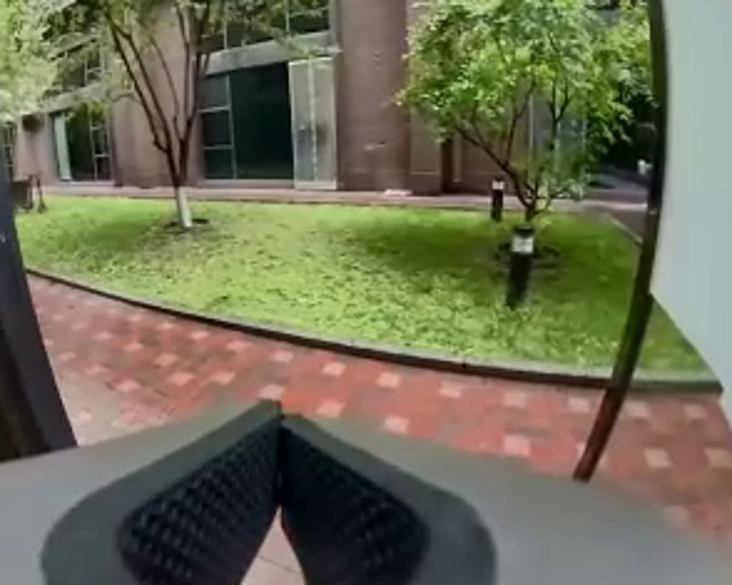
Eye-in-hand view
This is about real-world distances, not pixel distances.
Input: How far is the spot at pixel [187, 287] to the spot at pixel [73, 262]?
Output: approximately 1.63 metres
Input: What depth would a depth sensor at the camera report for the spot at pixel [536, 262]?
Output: approximately 3.21 metres
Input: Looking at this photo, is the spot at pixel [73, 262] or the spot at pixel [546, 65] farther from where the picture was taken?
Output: the spot at pixel [73, 262]
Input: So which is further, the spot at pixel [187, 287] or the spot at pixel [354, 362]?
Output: the spot at pixel [187, 287]
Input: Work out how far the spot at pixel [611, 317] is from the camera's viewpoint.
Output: approximately 2.29 metres
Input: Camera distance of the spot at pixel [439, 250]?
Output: approximately 3.54 metres
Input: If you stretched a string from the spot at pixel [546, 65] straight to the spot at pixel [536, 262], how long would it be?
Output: approximately 1.58 metres
